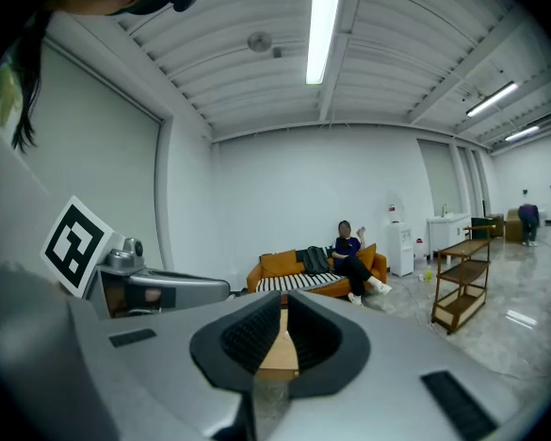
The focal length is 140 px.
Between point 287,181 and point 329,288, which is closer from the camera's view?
point 329,288

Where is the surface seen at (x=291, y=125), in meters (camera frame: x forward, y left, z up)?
(2.146, -0.259, 1.606)

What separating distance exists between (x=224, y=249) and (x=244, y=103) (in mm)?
2334

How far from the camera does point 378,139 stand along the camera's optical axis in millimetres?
2061

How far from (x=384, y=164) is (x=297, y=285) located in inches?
97.42

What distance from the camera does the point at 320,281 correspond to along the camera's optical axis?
1513 mm

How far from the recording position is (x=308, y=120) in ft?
6.746

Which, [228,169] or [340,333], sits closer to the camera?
[340,333]

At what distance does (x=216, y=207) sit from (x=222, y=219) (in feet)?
0.754

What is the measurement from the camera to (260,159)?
2306 mm

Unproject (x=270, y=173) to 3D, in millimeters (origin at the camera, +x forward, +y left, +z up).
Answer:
(2275, 80, 768)

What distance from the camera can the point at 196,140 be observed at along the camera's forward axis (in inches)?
74.47

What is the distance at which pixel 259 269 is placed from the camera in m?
1.881

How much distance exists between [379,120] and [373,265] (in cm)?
249.1

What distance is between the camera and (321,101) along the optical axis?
1.673 m

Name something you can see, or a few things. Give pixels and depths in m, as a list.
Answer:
- person [350,259]: 1.362 m
- table [281,353]: 0.533 m

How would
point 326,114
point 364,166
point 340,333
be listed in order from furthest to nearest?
point 364,166
point 326,114
point 340,333

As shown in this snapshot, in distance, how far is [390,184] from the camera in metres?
2.013
